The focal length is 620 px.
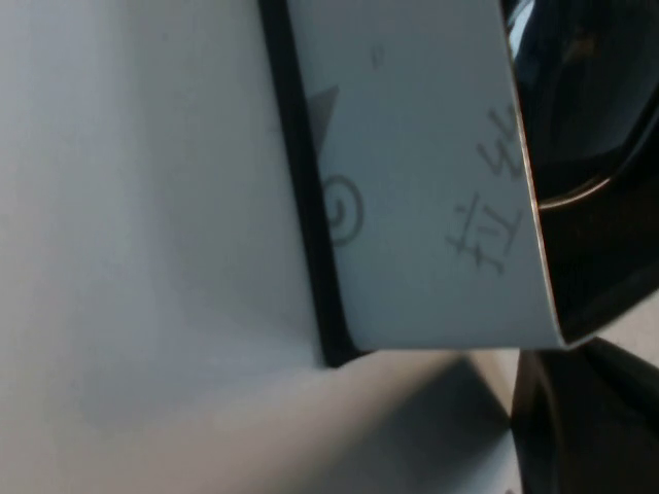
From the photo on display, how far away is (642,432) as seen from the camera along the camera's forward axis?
0.266ft

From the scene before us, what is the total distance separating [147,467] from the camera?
0.063m

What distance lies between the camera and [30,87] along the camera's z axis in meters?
0.061

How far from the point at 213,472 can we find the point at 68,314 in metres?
0.024

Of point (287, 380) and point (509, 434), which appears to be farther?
point (509, 434)

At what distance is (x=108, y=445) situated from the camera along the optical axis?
0.201 feet

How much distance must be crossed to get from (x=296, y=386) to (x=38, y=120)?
42 mm

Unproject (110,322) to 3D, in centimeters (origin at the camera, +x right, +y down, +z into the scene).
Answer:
(-2.1, 0.7, 6.2)

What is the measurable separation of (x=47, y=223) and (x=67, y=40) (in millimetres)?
20

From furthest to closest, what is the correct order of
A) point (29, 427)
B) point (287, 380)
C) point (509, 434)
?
point (509, 434) → point (287, 380) → point (29, 427)

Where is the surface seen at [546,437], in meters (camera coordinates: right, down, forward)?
(0.031, 0.026, 0.088)

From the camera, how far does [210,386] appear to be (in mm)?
70

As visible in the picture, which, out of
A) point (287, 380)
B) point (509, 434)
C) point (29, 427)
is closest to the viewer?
point (29, 427)

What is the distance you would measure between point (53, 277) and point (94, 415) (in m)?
0.014

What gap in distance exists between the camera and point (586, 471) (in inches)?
2.78

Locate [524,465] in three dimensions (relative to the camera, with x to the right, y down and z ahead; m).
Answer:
(0.033, 0.035, 0.103)

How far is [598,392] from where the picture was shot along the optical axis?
3.56 inches

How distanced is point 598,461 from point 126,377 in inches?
2.13

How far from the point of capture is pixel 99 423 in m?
0.061

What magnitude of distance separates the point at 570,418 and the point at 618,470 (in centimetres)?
1.3

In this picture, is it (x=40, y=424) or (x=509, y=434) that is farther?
(x=509, y=434)

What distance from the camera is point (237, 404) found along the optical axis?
2.83 inches
